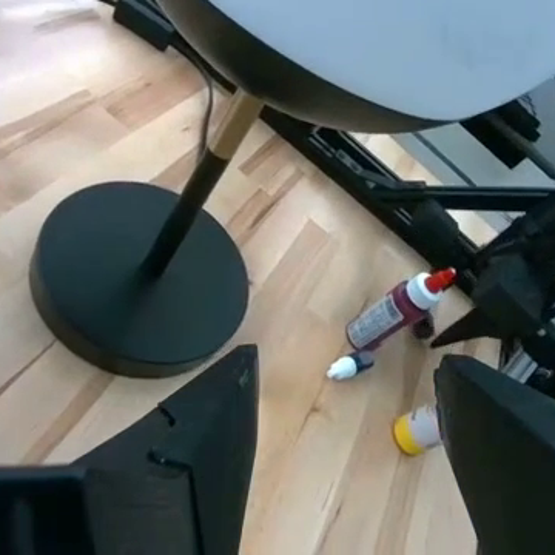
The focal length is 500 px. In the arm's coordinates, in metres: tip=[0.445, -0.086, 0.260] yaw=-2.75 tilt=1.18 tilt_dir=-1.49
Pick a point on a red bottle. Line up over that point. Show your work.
Red bottle: pixel (401, 309)
Where the gripper would land: below the image
Gap right in the image: about 0.188 m
Gap up in the image: about 0.199 m
Image right, in the arm's axes = (cos(yaw), sin(yaw)) = (cos(-2.75), sin(-2.75)) = (-0.924, -0.382)
Image up, in the arm's axes = (-sin(yaw), cos(yaw)) = (0.382, -0.924)
Move = gap right * image right + gap up * image up = 0.188 * (-0.924, -0.382) + 0.199 * (0.382, -0.924) = (-0.098, -0.256) m
Goal = tip + move = (0.445, -0.086) + (-0.098, -0.256) = (0.347, -0.342) m
Length of the move = sqrt((-0.098)^2 + (-0.256)^2) = 0.274 m
Already lined up (within 0.02 m)? 0.274 >= 0.02, so no
